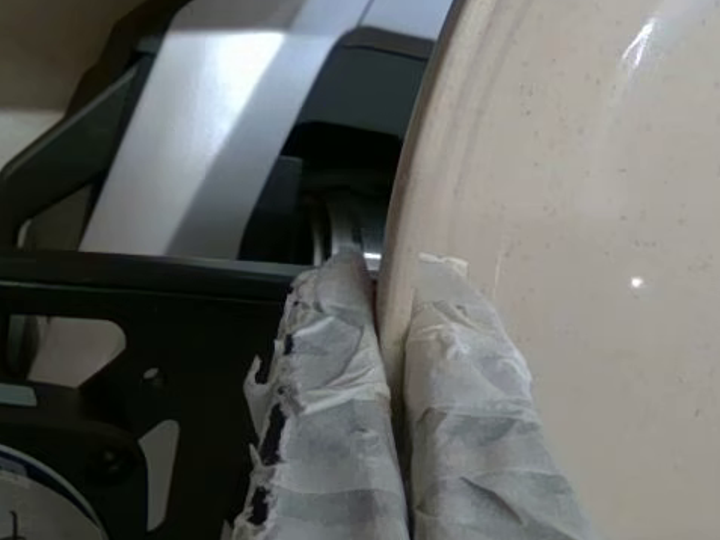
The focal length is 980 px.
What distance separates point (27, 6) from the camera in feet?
2.38

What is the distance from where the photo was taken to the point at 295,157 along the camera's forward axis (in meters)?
0.61

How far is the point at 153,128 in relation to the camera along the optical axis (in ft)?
1.80

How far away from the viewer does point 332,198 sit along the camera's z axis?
2.081 feet

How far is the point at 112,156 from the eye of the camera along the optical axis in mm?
551

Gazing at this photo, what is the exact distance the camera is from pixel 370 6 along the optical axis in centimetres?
55.8

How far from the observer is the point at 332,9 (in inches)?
21.69

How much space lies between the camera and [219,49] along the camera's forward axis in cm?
54.3
